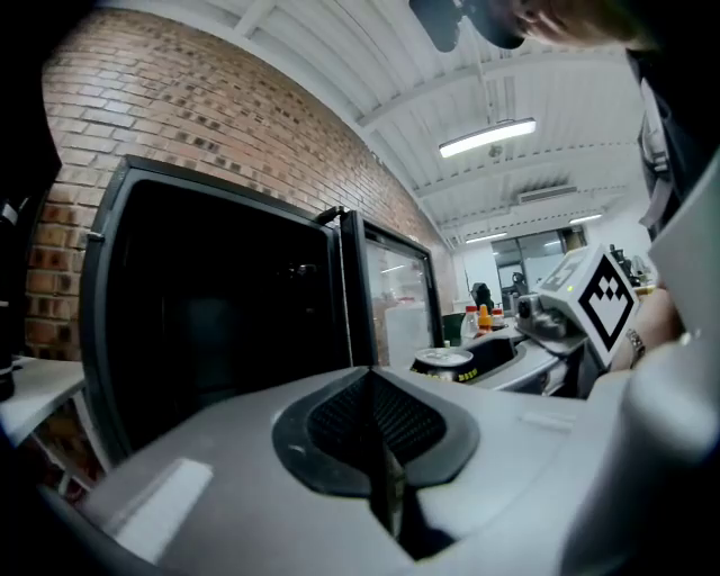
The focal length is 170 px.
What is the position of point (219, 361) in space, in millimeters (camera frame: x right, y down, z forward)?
(-387, 210, 354)

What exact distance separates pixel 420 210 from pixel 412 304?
8.587 ft

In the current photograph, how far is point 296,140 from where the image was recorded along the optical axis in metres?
0.742

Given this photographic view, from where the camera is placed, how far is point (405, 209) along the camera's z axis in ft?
6.498

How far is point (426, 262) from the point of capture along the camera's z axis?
0.560 meters

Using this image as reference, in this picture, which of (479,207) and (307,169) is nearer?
(307,169)

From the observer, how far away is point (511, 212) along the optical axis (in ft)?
9.405

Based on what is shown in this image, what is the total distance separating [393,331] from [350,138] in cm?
159.9

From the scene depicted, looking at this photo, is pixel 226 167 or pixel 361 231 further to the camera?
pixel 226 167

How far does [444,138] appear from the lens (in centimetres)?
172.2

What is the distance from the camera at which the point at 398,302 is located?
1.407 ft

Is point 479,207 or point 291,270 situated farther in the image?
point 479,207

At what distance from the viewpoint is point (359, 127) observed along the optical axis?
1.376 metres

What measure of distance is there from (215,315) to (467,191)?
3837 mm

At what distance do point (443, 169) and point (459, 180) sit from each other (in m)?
0.356

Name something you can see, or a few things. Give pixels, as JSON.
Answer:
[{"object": "fridge", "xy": [104, 303]}]

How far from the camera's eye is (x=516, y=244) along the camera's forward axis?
122.41 inches

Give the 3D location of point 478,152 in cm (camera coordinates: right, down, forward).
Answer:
(169.6, -194.6, 186.5)
